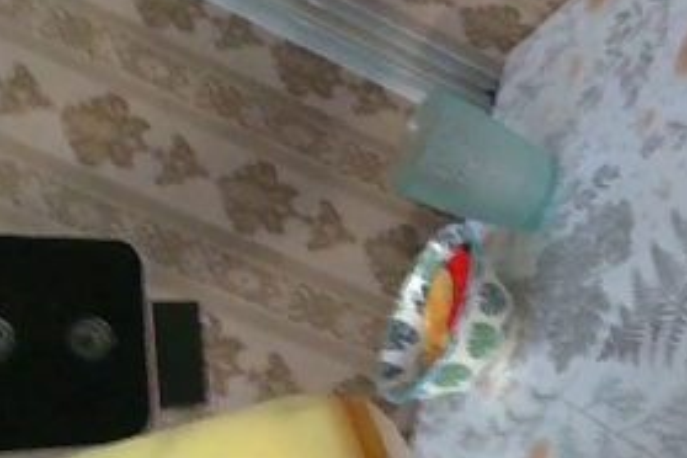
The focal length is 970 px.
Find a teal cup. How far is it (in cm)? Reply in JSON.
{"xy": [466, 166], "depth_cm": 62.1}
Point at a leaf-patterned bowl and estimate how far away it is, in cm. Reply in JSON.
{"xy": [405, 380], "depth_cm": 63.8}
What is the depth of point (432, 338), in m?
0.631
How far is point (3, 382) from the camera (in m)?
0.171
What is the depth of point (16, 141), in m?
0.740
